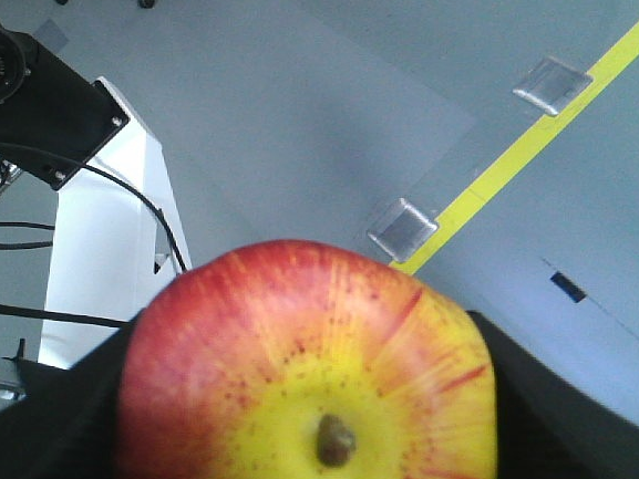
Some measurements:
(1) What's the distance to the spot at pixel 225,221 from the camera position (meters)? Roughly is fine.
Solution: approximately 1.41 meters
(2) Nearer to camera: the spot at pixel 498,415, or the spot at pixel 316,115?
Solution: the spot at pixel 498,415
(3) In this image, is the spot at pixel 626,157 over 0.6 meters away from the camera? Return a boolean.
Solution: true
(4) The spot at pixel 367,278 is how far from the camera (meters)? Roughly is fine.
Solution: approximately 0.10 meters
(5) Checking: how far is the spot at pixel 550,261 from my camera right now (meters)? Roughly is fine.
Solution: approximately 1.06 meters
